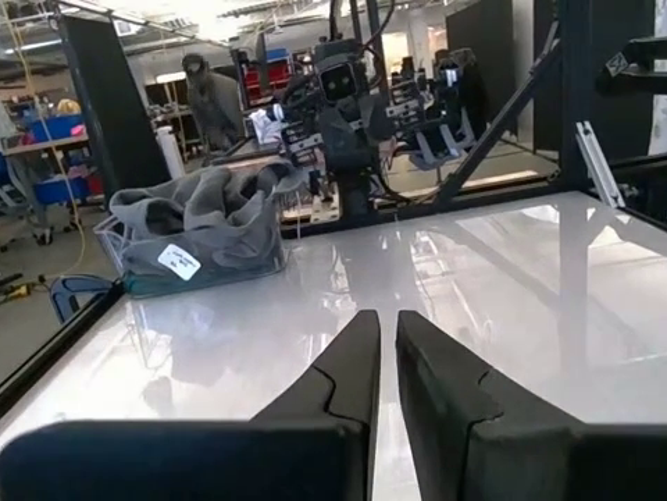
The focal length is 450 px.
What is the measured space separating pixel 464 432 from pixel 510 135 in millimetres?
857

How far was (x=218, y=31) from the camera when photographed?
4.67 metres

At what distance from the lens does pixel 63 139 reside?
14.949 ft

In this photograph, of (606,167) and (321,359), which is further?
(606,167)

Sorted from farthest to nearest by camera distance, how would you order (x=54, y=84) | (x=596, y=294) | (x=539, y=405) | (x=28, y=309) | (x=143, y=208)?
(x=54, y=84) → (x=28, y=309) → (x=143, y=208) → (x=596, y=294) → (x=539, y=405)

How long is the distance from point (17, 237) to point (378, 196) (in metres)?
5.39

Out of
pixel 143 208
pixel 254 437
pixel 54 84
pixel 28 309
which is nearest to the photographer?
pixel 254 437

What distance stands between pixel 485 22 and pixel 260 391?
3.80m

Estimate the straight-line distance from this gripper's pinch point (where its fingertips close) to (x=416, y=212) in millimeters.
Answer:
666

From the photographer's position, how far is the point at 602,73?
2.198 feet

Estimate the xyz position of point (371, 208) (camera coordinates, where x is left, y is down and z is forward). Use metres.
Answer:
(-0.066, -0.072, 0.769)

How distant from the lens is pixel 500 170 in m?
0.89

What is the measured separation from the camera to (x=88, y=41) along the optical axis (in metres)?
3.27

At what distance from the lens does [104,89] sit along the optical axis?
3.33 metres

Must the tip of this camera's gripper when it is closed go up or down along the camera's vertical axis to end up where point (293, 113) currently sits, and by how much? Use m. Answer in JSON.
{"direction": "up", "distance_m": 0.194}

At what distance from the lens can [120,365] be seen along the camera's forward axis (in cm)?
49.2

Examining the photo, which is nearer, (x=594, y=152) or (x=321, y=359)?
(x=321, y=359)

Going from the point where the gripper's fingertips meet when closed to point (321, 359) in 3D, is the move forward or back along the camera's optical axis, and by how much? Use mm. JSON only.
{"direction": "back", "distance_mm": 32}

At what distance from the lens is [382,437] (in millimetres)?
320

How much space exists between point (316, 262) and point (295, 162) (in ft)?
0.49

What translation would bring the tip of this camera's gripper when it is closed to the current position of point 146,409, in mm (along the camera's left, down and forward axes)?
(182, 123, 298)

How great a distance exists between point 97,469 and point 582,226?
0.66 meters

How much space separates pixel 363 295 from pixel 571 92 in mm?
467

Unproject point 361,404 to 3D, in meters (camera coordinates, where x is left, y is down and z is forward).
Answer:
(-0.004, 0.022, 0.063)

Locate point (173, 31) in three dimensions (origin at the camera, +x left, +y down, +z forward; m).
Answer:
(1.640, -2.241, 4.664)

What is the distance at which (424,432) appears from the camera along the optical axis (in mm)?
80
